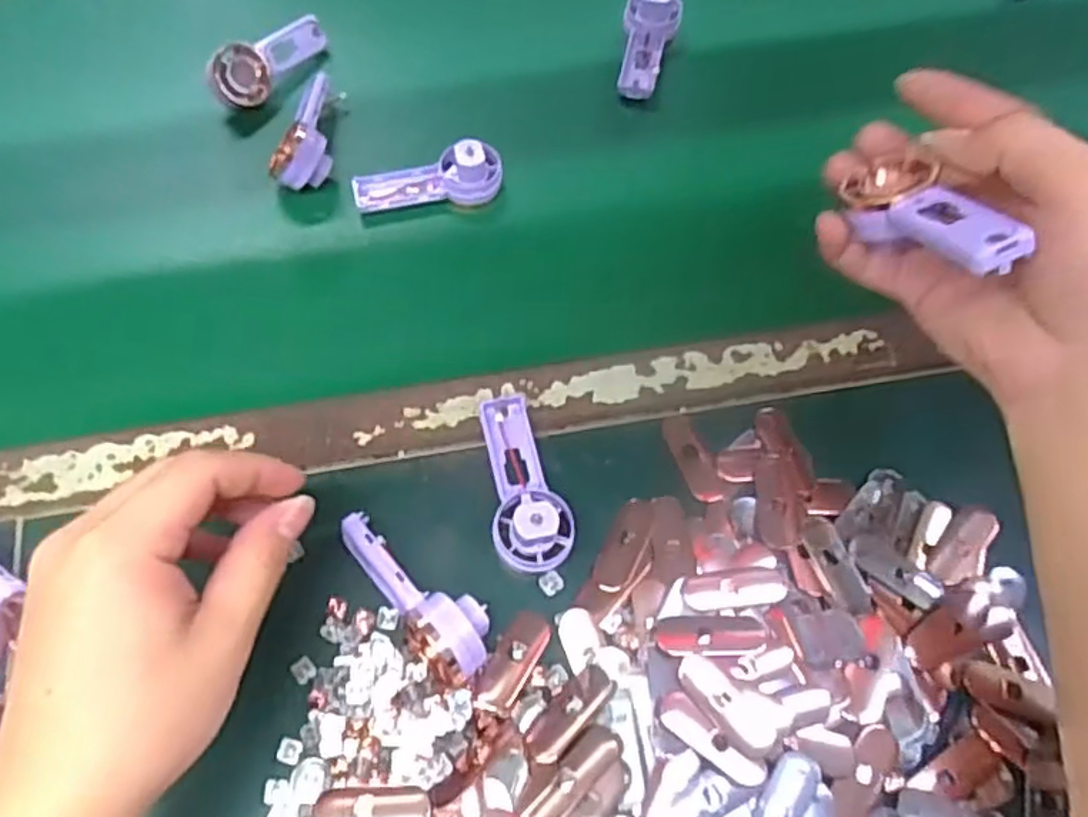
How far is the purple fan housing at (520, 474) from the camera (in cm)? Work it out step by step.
Opposite edges: (518, 394), (539, 575)
Actual size ≈ 9.3 cm
Size in pixels = √((539 − 518)² + (575 − 394)²) = 182 px
Focal length ≈ 800 px
Distance = focal length × actual size ÷ size in pixels = 800 × 9.3 ÷ 182 = 40.9 cm
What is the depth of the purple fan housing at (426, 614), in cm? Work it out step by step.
Opposite edges: (349, 513), (478, 673)
Actual size ≈ 9.7 cm
Size in pixels = √((478 − 349)² + (673 − 513)²) = 206 px
Distance = focal length × actual size ÷ size in pixels = 800 × 9.7 ÷ 206 = 37.7 cm
